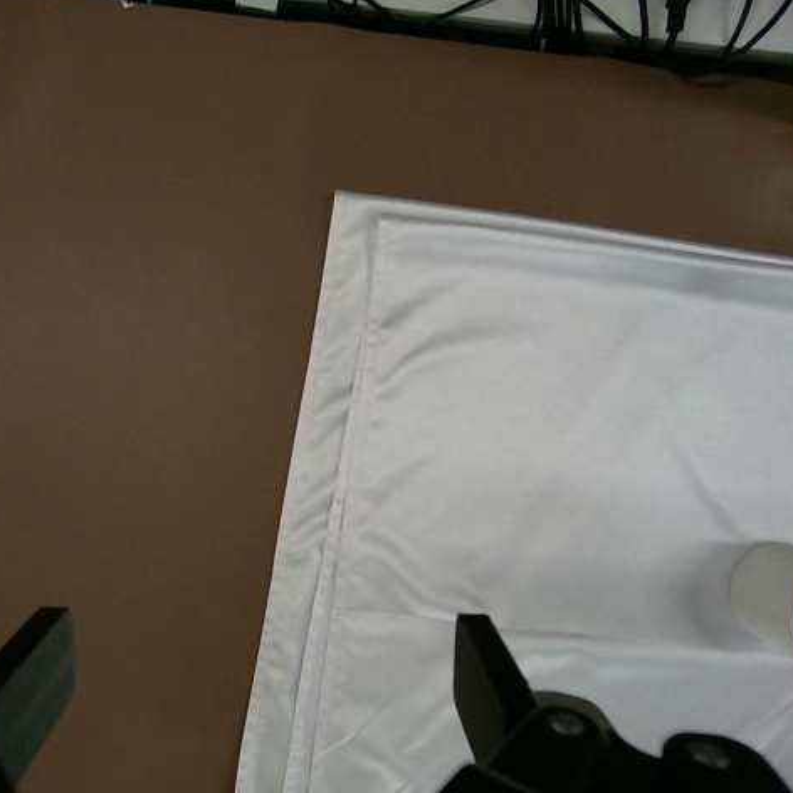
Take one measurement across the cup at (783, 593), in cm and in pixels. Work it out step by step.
Real span ~ 8.9 cm
Opposite edges: (783, 543), (783, 649)
Span in pixels = 649 - 543 = 106 px
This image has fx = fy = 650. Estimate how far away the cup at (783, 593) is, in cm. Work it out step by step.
Depth = focal length * real span / span in pixels = 650 * 8.9 / 106 = 54.6 cm
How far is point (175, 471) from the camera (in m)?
0.592
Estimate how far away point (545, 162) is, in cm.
58.5
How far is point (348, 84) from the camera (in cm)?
59.2
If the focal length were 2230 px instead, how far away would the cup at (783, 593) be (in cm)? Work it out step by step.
Depth = focal length * real span / span in pixels = 2230 * 8.9 / 106 = 187.2 cm
